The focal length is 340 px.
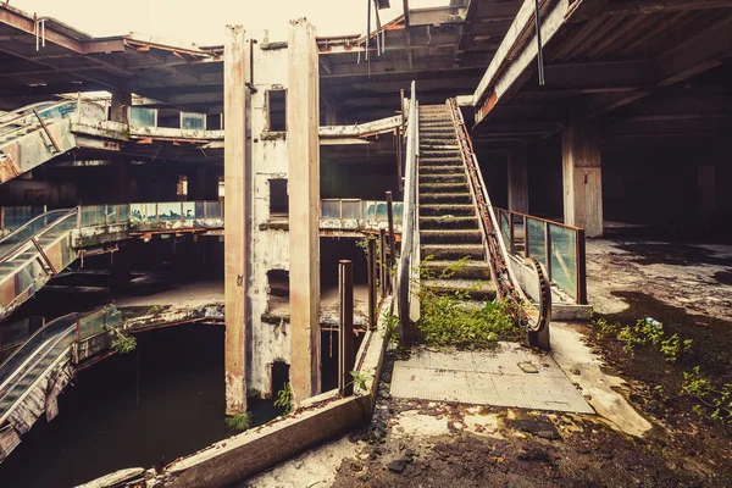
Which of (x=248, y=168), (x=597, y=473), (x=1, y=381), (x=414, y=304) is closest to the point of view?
(x=597, y=473)

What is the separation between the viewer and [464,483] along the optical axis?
221 centimetres

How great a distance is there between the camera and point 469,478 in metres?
2.25

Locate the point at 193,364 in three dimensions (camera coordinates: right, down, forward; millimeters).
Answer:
(-8234, 5731, 16156)

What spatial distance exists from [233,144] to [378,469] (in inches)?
586

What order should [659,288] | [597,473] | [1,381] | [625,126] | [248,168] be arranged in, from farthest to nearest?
1. [248,168]
2. [625,126]
3. [1,381]
4. [659,288]
5. [597,473]

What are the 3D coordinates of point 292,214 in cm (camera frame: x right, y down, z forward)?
(-315, -127, 1445)

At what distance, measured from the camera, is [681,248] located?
1041 cm

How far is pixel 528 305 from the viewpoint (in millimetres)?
4633

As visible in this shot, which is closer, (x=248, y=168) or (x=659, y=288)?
(x=659, y=288)

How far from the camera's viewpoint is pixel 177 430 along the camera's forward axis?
12.3 metres

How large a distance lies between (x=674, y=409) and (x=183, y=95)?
25189 mm

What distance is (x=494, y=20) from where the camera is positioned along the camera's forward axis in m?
13.1

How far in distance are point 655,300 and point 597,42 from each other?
15.4 feet

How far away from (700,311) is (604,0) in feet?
15.5

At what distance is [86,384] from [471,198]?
57.1 feet

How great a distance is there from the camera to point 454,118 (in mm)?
10984

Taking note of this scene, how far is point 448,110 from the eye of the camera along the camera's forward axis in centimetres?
1257

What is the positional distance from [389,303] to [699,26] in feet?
23.1

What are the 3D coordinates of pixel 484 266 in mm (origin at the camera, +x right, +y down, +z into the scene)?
(2023, 384, 5762)

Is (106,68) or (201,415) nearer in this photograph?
(201,415)

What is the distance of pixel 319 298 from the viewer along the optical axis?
15.2m
